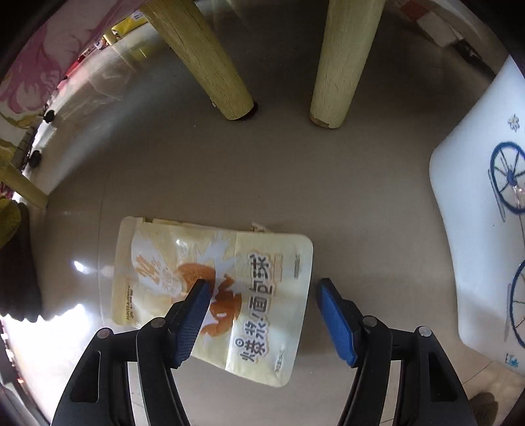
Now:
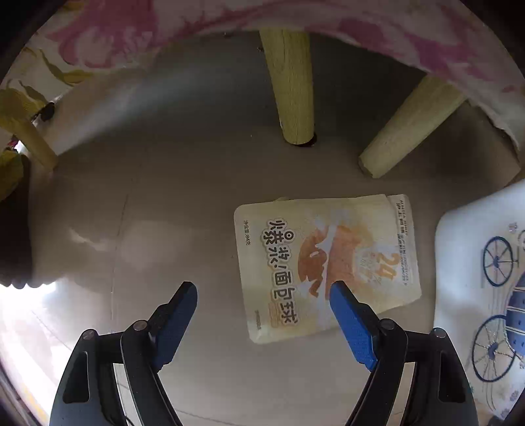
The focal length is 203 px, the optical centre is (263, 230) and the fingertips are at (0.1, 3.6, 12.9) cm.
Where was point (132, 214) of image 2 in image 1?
[106, 237]
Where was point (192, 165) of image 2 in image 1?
[146, 175]
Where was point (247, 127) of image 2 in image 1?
[190, 119]
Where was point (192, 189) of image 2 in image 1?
[149, 199]
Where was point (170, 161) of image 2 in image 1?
[128, 177]
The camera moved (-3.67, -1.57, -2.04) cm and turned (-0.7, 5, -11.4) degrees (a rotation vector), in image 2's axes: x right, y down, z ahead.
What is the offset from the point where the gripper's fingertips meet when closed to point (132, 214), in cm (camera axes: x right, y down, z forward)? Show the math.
Match in image 1: (106, 237)
Lens distortion: too large to triangulate
Depth by eye ~ 13.8 cm
Right of the camera ~ -10.6 cm
Down from the camera ~ -1.3 cm
From the fingertips = (right, down, depth) - fingertips = (-10.6, -1.3, 13.8) - (0.1, 3.6, 12.9) = (-10.7, -4.9, 0.9) cm
Between the fingers? no
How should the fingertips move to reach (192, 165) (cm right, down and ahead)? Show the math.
Match in image 1: (146, 175)
Lens distortion: too large to triangulate
Depth by eye ~ 14.2 cm
Right of the camera ~ -5.4 cm
Down from the camera ~ -5.0 cm
From the fingertips = (right, down, depth) - fingertips = (-5.4, -5.0, 14.2) - (0.1, 3.6, 12.9) = (-5.5, -8.6, 1.3) cm
Between the fingers? no
